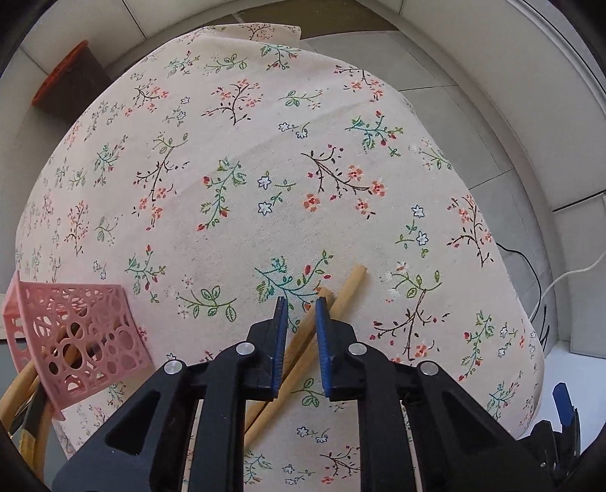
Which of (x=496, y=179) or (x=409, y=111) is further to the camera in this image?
(x=496, y=179)

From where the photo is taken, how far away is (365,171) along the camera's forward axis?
14.6cm

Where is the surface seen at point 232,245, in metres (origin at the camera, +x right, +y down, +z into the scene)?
(-0.044, -0.001, 0.142)

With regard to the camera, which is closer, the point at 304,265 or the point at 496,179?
the point at 304,265

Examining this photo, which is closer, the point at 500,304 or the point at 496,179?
the point at 500,304

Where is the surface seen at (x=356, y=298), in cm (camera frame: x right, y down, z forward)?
(3.2, 3.1, 13.6)

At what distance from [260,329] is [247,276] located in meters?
0.05

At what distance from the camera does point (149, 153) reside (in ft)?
0.51

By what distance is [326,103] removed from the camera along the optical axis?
15.6 centimetres

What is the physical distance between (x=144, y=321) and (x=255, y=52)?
253mm

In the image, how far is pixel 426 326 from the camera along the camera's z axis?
0.13m

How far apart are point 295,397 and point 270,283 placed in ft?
0.25

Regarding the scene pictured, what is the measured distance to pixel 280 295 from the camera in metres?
0.14

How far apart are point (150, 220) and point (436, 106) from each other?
63.6 cm

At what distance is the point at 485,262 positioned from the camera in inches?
5.27

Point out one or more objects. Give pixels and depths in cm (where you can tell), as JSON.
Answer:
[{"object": "pink perforated holder", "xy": [81, 329]}, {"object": "floral tablecloth", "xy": [242, 159], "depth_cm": 15.1}]

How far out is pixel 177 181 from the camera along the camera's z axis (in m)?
0.15

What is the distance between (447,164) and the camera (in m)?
0.15
